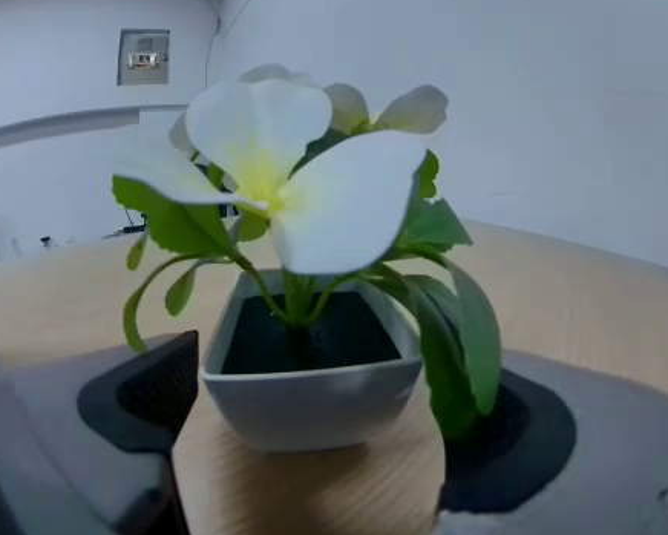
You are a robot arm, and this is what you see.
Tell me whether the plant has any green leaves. Yes, the plant has green leaves.
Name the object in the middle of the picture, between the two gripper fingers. a potted flowering plant
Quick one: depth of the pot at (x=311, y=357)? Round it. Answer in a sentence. From the viewpoint of this photo, the pot at (x=311, y=357) is 9 centimeters away.
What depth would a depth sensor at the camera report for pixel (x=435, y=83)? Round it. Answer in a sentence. From the lens, pixel (x=435, y=83) is about 45 centimeters away.
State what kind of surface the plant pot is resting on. a light wooden surface
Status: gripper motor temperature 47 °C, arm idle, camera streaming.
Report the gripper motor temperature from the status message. 47 °C
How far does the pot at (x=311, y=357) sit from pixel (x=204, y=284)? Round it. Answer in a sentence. Measured point to point, pixel (x=204, y=284) and the pot at (x=311, y=357) are 19 centimeters apart.
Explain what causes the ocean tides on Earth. Tides are caused mainly by the gravitational pull of the Moon, with a smaller effect from the Sun.
